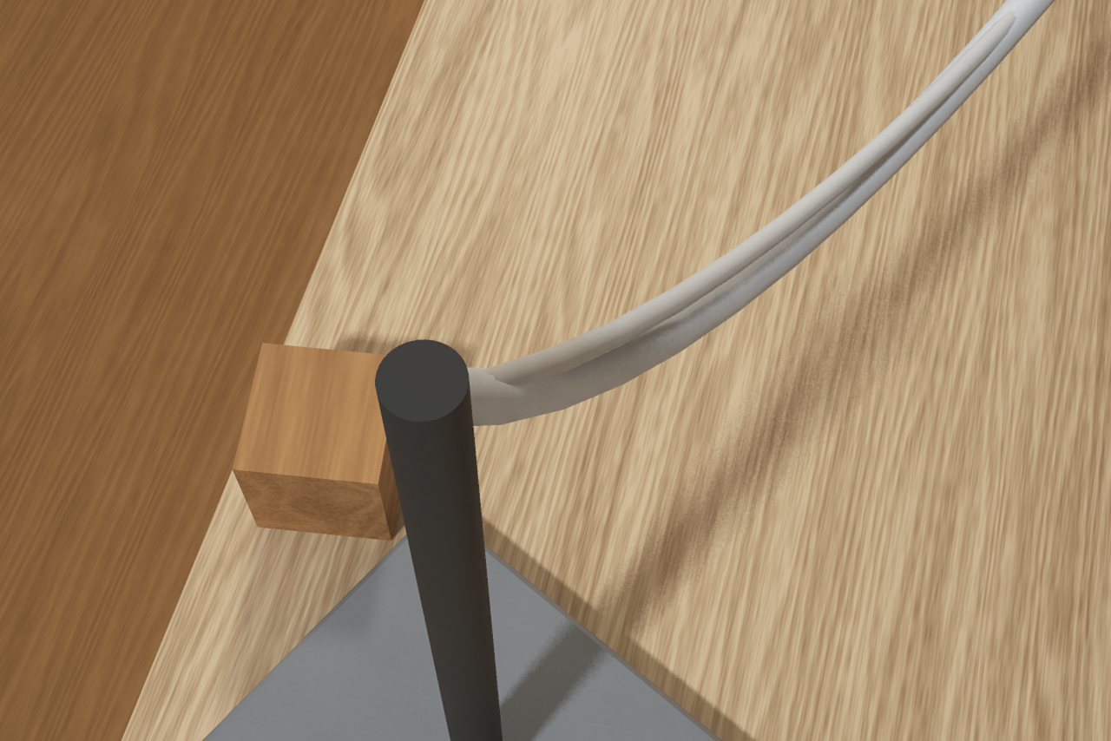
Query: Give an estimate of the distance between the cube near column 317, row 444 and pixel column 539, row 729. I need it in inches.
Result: 3.9
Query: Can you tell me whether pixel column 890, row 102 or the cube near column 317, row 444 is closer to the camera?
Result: cube near column 317, row 444
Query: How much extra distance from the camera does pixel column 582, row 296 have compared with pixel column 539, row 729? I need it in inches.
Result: 3.4
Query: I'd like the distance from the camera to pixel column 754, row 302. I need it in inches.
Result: 19.0
